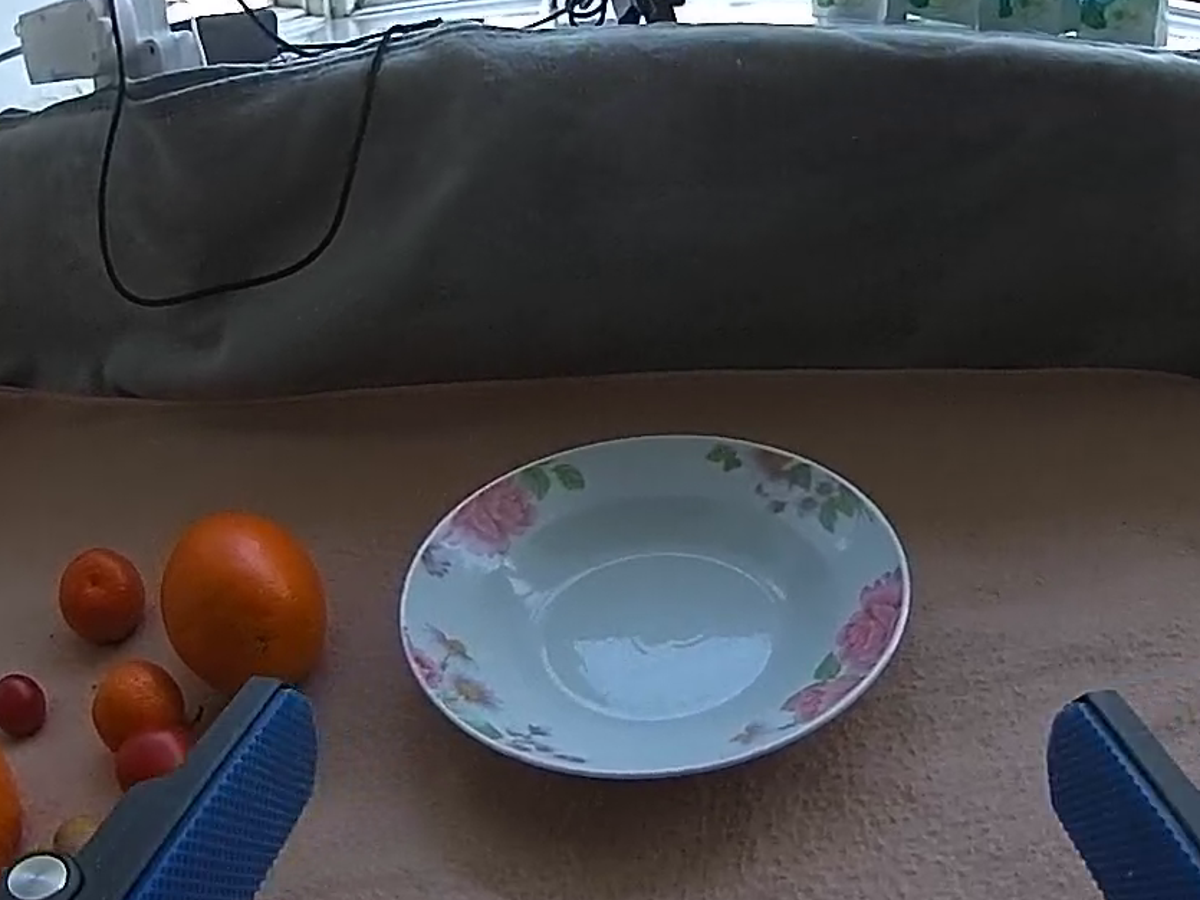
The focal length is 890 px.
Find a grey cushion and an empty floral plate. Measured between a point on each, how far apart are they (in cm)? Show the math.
Grey cushion: pixel (640, 207), depth ≈ 41.0 cm
Empty floral plate: pixel (653, 623), depth ≈ 33.0 cm
Gap across the image ≈ 17.9 cm
Depth gap = 41.0 - 33.0 = 8.0 cm
Total distance = √(gap across the image² + depth gap²) = √(17.9² + 8.0²) = 19.6 cm
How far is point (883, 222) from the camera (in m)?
0.419
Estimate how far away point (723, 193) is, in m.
0.409
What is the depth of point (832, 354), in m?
0.461
